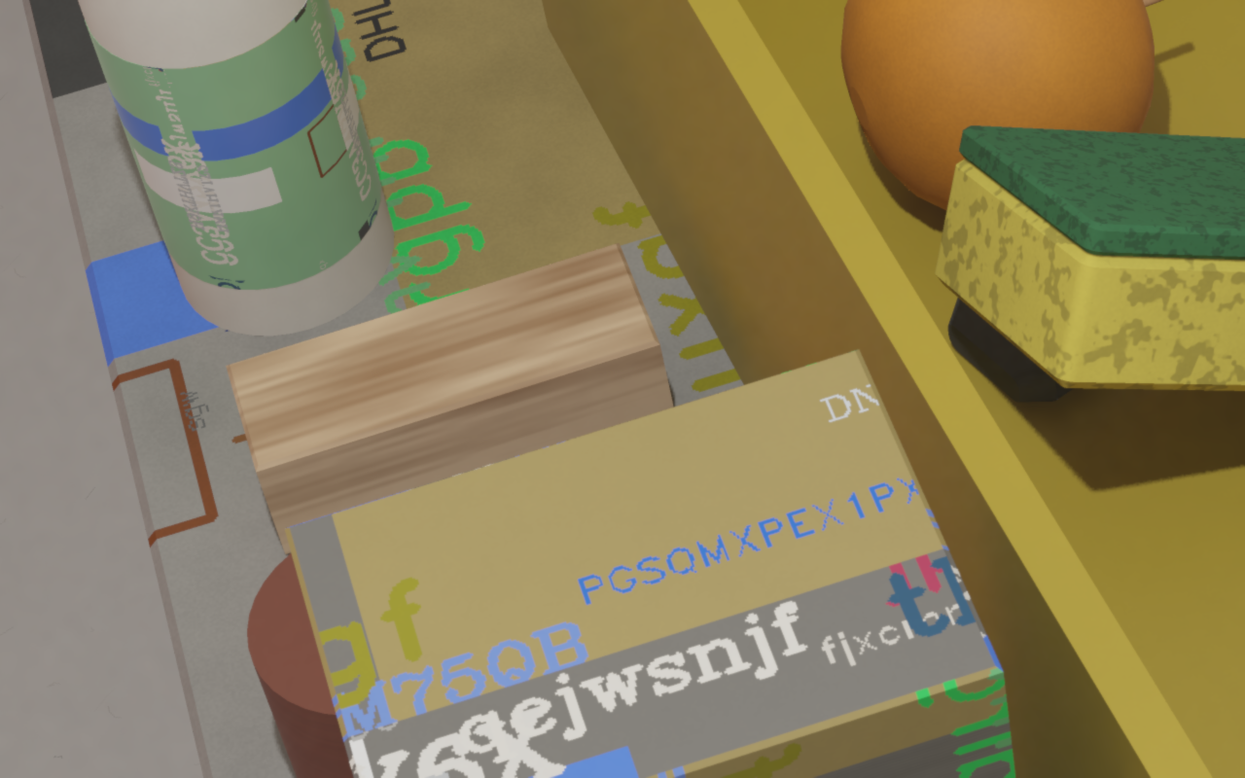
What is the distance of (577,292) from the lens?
72.4 cm

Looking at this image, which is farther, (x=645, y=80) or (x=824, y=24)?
(x=824, y=24)

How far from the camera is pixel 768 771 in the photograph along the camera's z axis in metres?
0.491

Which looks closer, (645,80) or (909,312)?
(909,312)

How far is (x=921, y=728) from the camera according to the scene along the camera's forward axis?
493 millimetres

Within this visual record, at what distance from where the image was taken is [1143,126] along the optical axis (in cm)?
76.6

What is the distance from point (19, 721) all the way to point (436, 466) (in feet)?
2.990

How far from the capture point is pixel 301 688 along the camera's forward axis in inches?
25.41

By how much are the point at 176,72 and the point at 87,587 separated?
0.953m

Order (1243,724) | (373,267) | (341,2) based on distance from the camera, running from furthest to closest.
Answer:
(341,2), (373,267), (1243,724)

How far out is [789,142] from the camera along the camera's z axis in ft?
2.012

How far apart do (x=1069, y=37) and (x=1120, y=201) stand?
2.55 inches

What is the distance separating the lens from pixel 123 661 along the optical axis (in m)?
1.604

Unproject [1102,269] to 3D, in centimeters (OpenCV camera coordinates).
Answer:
(8.7, -2.2, 64.0)

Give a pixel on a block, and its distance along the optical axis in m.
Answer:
(449, 386), 0.712 m

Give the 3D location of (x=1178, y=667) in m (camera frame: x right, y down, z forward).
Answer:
(0.105, 0.053, 0.672)

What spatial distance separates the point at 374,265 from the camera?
2.527 ft

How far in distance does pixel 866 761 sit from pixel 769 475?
1.85 inches
